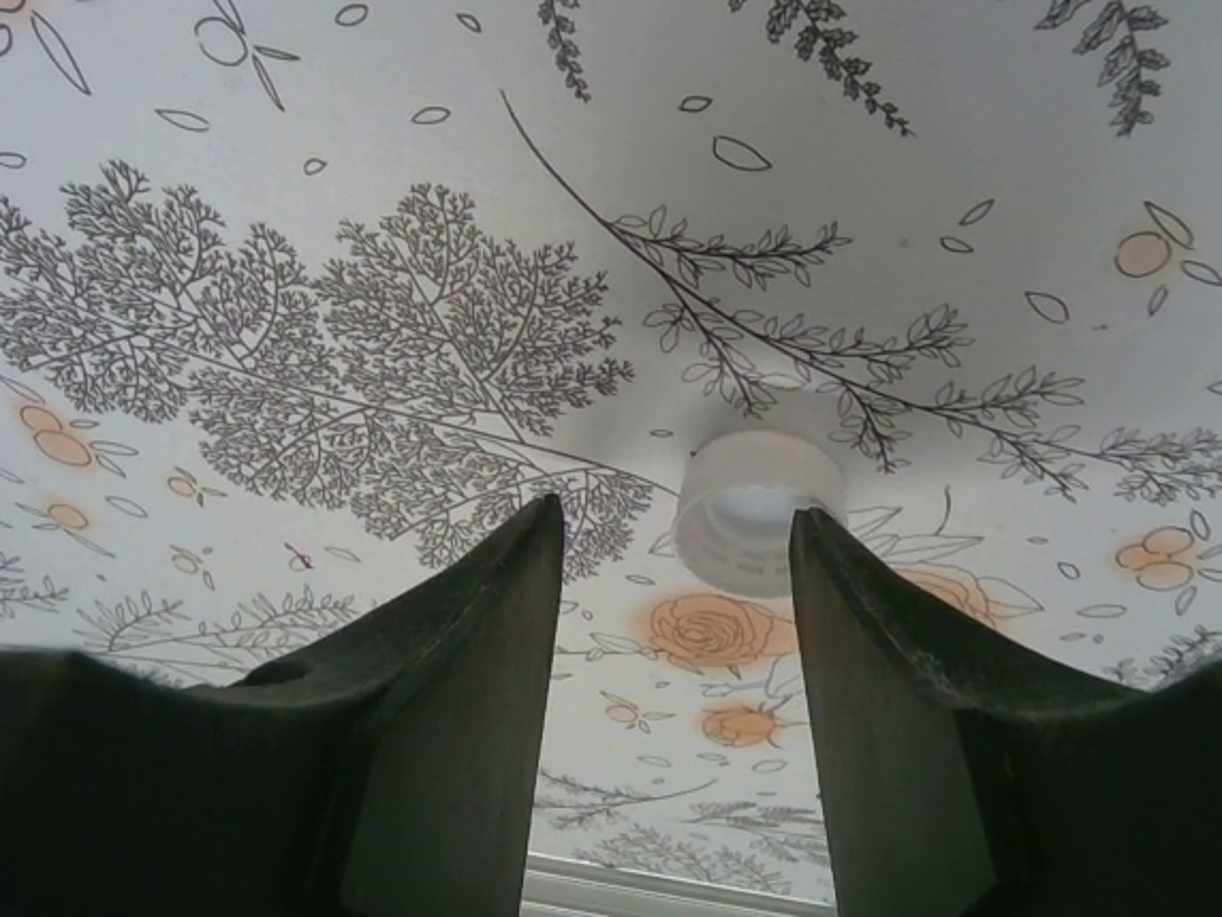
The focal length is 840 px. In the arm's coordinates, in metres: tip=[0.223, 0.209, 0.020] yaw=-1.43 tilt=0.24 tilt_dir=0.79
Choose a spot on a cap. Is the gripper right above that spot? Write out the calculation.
Cap: at (761, 507)
Where the gripper would land: (679, 503)
Offset right in the picture ≈ 0.015 m
Offset up in the picture ≈ 0.000 m
Picture right, in the arm's axes = (cos(yaw), sin(yaw)) = (cos(-1.43), sin(-1.43)) = (0.140, -0.990)
Picture up, in the arm's axes = (-sin(yaw), cos(yaw)) = (0.990, 0.140)
Move = offset right × picture right + offset up × picture up = 0.015 × (0.140, -0.990) + 0.000 × (0.990, 0.140) = (0.002, -0.015) m
New position = tip + move = (0.223, 0.209) + (0.002, -0.015) = (0.225, 0.194) m
Length of the move = √(0.002² + (-0.015)²) = 0.015 m
Lined up (within 0.02 m)? 0.015 < 0.02, so yes
